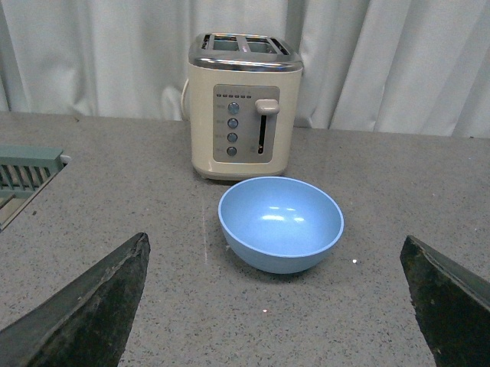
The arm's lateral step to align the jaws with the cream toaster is 0.01 m to the left.
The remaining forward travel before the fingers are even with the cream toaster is 0.33 m.
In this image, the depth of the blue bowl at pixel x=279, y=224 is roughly 0.40 m.
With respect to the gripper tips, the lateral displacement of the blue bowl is 0.04 m to the right.
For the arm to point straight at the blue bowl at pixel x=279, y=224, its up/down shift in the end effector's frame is 0.17 m down.
